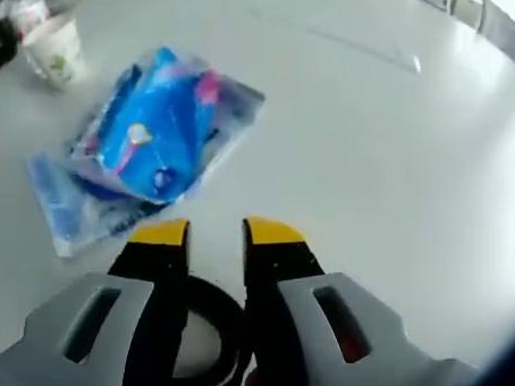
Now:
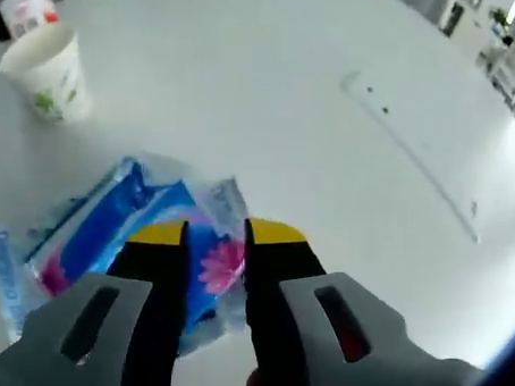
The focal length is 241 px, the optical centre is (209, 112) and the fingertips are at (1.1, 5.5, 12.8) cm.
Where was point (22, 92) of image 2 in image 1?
[42, 58]
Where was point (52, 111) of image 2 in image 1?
[65, 71]
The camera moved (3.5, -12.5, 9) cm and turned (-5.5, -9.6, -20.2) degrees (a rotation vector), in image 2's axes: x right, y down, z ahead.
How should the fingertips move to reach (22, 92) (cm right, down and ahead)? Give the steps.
Same point in image 1: (42, 58)
Lens distortion: too large to triangulate
Depth ≈ 15.8 cm
Right of the camera ≈ -15.9 cm
Down from the camera ≈ -1.6 cm
Offset = (right, down, depth) − fingertips = (-15.9, -1.6, 15.8) − (1.1, 5.5, 12.8) = (-17.0, -7.1, 3.0) cm
Between the fingers? no
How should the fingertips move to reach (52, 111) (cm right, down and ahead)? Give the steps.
Same point in image 1: (65, 71)
Lens distortion: too large to triangulate
Depth ≈ 17.9 cm
Right of the camera ≈ -13.7 cm
Down from the camera ≈ 0.0 cm
Offset = (right, down, depth) − fingertips = (-13.7, 0.0, 17.9) − (1.1, 5.5, 12.8) = (-14.8, -5.5, 5.1) cm
Between the fingers? no
